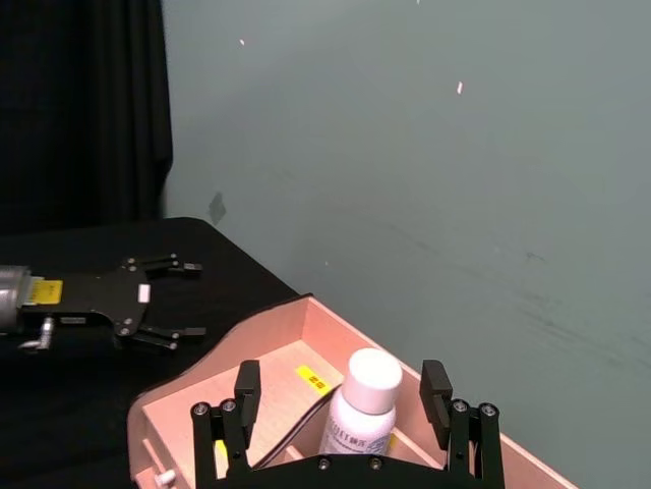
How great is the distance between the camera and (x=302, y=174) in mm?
655

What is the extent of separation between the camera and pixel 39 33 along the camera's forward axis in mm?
868

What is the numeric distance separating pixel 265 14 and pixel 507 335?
1.990ft

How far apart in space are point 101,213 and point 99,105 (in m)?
0.275

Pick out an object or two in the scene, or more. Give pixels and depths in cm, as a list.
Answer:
- tiered storage box (220,357): 36.8 cm
- facial cleanser (360,413): 25.3 cm

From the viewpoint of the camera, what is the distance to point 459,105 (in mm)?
435

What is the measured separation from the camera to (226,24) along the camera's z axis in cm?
75.0

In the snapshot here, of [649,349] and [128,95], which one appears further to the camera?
[128,95]

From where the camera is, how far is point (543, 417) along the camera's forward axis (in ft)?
1.392

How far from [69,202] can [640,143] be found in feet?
3.774

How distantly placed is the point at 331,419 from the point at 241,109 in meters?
0.636

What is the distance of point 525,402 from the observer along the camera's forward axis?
437 mm

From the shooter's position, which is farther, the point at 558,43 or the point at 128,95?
the point at 128,95

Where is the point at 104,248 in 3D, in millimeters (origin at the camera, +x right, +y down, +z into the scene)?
(-403, 6, 731)

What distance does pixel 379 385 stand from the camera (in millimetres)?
244

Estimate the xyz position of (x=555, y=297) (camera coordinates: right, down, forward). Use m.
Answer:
(0.231, 0.053, 0.395)

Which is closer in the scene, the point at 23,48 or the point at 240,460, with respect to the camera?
the point at 240,460

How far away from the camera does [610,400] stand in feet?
1.227
